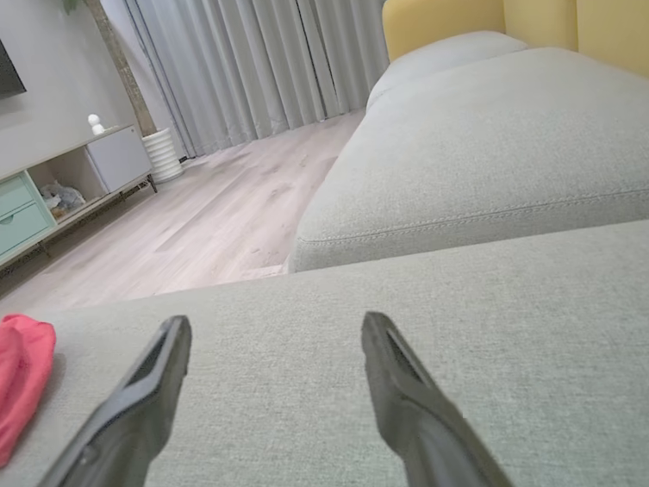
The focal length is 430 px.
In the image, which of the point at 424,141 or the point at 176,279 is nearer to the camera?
the point at 424,141

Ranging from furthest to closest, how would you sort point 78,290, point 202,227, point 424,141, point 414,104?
point 202,227, point 78,290, point 414,104, point 424,141

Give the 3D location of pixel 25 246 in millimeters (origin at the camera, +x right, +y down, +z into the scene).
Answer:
(-1475, 7, 1938)

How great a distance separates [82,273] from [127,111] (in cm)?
195.2

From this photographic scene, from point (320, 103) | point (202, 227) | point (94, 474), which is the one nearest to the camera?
point (94, 474)

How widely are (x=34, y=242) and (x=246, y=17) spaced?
7.813 ft

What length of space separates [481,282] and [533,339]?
67 millimetres

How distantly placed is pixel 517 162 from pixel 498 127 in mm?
122

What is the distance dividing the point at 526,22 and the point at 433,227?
1.674m

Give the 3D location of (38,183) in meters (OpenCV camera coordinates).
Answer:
(-1.690, -0.368, 2.370)

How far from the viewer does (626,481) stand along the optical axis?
15.0cm

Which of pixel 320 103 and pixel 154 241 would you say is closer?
pixel 154 241

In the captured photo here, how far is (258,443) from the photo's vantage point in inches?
7.91

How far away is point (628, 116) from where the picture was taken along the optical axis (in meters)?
0.573

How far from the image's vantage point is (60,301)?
156.5 centimetres

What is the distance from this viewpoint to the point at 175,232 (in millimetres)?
1975

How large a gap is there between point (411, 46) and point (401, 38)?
75 mm

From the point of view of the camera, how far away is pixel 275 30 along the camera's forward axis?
3415mm

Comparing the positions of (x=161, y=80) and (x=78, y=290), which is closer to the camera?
(x=78, y=290)

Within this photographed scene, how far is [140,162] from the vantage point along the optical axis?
2.817 meters

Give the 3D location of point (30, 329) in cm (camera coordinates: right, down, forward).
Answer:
(-25.4, 7.3, 33.2)

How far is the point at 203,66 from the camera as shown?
11.857 feet

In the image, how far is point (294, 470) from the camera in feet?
0.597
